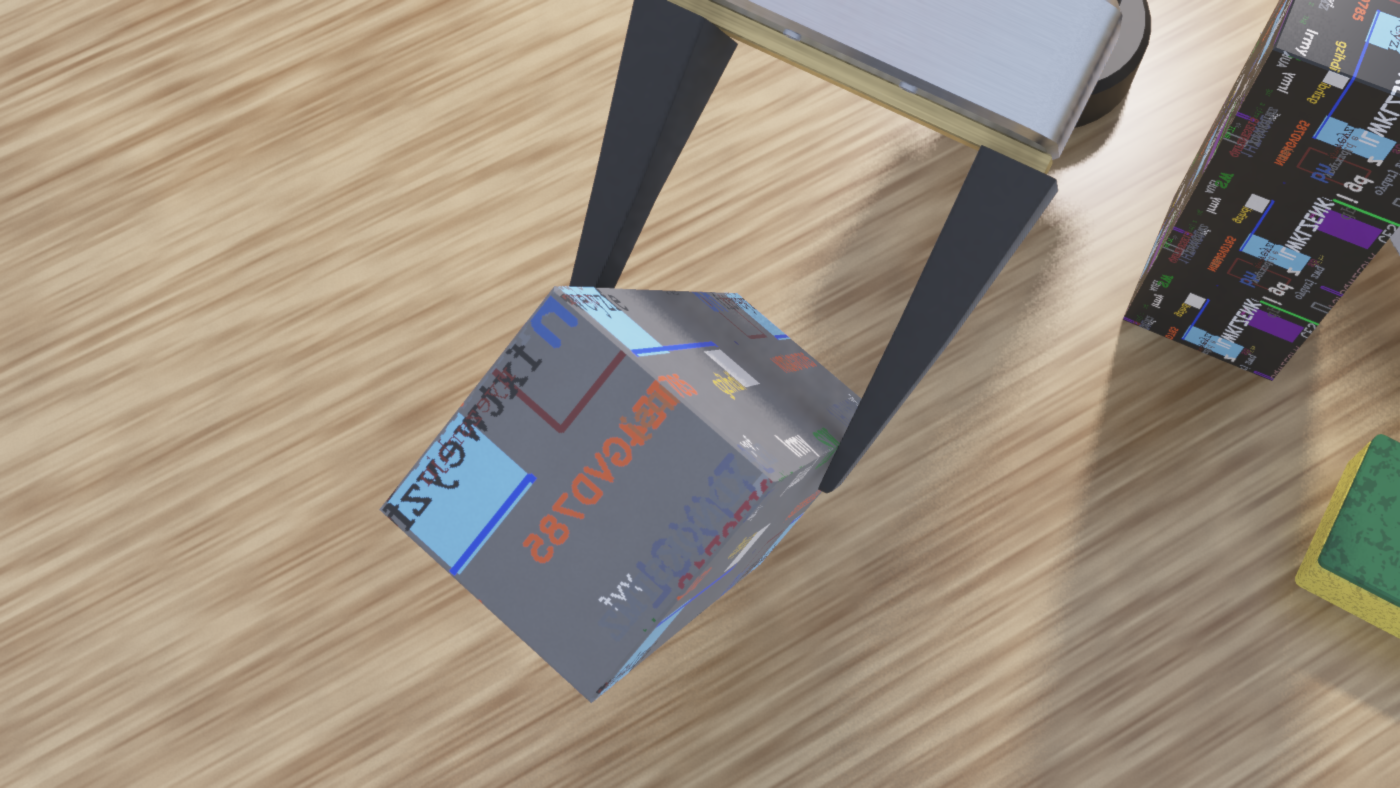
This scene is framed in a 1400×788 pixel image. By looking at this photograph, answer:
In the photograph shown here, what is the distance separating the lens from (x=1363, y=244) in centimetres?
60.0

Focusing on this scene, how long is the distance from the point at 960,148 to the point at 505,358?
446 millimetres

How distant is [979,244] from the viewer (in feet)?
1.376

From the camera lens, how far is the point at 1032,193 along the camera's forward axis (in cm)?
41.2

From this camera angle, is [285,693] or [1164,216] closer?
[285,693]

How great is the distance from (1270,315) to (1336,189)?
98 millimetres

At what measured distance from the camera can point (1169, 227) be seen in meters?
0.674

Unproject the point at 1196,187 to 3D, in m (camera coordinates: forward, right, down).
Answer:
(0.616, 0.191, -0.079)

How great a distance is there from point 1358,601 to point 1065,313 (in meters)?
0.175

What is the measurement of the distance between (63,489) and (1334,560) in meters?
0.535

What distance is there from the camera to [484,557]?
366mm

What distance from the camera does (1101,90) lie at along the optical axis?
736 mm

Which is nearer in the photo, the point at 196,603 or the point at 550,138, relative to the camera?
the point at 196,603

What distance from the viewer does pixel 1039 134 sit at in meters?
0.405

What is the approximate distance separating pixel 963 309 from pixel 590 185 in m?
0.358

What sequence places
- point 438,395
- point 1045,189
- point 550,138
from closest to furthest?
1. point 1045,189
2. point 438,395
3. point 550,138

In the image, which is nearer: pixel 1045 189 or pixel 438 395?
pixel 1045 189

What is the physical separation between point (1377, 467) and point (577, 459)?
0.431m

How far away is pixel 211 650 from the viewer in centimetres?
66.7

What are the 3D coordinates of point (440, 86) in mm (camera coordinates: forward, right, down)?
(775, -126, -149)

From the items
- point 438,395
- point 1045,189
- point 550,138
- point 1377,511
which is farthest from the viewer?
point 550,138

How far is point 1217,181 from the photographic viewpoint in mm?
607

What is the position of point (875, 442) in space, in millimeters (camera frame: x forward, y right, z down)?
(703, 77, 21)
